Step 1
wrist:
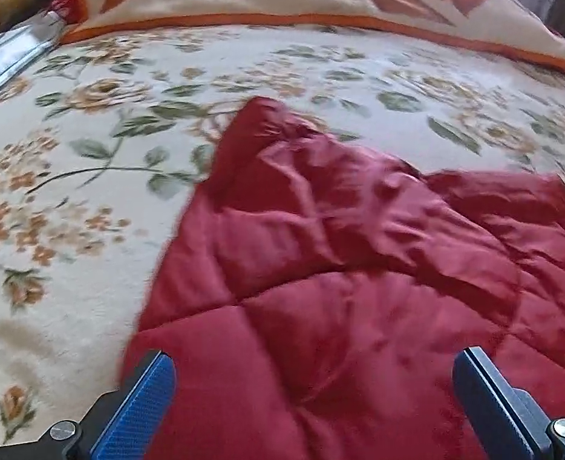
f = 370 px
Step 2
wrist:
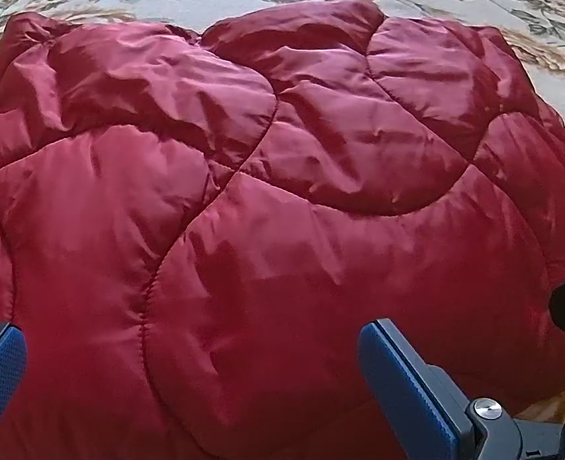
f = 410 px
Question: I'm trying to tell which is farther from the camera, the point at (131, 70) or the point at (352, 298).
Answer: The point at (131, 70)

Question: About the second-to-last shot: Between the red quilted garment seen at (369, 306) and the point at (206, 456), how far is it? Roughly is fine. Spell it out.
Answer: One hundred sixteen millimetres

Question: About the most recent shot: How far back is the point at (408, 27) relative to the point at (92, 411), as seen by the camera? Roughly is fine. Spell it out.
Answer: One hundred sixty-nine millimetres

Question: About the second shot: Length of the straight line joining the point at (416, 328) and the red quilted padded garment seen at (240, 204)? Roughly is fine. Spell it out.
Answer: One hundred five millimetres

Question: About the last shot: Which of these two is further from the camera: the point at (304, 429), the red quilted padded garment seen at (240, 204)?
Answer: The red quilted padded garment seen at (240, 204)

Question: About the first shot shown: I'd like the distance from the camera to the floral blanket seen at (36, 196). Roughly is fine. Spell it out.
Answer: Four hundred nine millimetres

